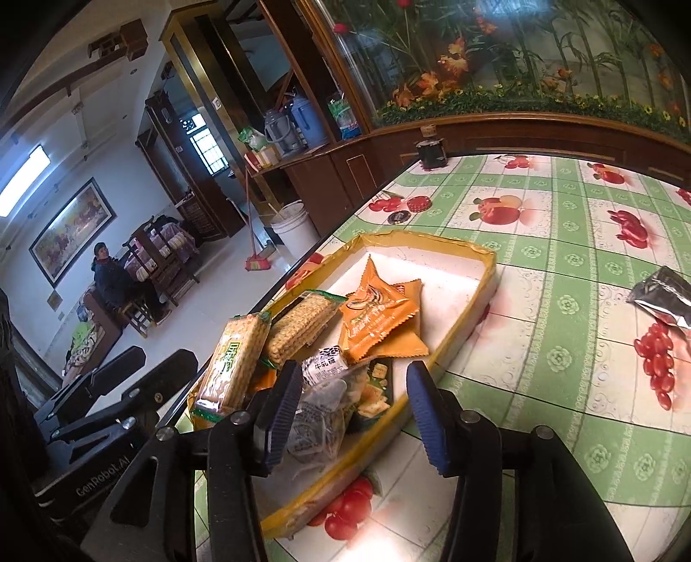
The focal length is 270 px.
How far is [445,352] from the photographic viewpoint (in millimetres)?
172

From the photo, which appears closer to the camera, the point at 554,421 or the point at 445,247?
the point at 554,421

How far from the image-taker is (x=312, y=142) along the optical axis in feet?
4.70

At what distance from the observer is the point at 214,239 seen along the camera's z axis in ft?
12.00

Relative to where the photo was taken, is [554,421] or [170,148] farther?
[170,148]

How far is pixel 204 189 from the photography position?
2957 mm

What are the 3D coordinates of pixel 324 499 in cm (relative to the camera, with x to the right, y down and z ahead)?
(-1.8, 13.1, 13.7)

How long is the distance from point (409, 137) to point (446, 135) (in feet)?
0.64

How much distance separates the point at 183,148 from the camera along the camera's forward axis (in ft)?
8.31

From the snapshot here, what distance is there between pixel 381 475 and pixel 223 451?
13.9cm

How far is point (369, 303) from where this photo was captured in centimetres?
21.0

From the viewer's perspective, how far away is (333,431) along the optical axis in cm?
15.5

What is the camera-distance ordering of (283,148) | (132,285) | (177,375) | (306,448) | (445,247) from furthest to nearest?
(132,285) > (283,148) > (445,247) > (306,448) > (177,375)

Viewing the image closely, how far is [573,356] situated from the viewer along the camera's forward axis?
0.500 feet

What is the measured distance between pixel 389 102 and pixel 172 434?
149.8 centimetres

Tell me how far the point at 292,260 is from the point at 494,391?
6.759ft

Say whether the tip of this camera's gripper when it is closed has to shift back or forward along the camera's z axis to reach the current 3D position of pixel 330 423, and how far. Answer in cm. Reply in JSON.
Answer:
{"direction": "forward", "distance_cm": 2.7}

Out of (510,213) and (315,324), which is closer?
(315,324)

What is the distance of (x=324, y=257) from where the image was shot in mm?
381

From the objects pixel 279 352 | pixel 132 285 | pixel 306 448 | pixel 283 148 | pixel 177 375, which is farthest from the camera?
pixel 132 285

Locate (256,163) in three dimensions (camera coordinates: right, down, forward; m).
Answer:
(-0.721, -1.009, 1.727)

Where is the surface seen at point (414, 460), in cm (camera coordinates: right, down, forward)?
(4.3, 11.3, 15.8)

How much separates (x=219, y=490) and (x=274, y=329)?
0.20m

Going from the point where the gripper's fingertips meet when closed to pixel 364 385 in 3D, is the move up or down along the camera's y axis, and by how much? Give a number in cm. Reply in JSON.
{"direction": "down", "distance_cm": 3.1}

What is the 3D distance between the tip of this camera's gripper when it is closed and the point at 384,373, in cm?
8.5

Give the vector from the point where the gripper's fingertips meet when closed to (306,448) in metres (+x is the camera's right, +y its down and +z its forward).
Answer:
(-0.030, 0.057, 0.016)

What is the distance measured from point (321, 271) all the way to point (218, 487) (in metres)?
0.28
